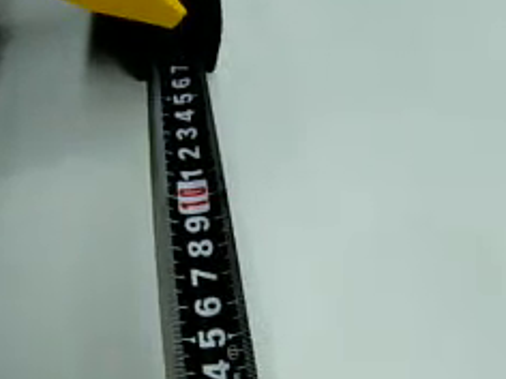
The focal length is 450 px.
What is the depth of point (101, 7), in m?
0.151
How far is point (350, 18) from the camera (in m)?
0.195
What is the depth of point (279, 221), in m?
0.152
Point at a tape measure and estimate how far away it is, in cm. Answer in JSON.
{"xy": [213, 367], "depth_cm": 11.8}
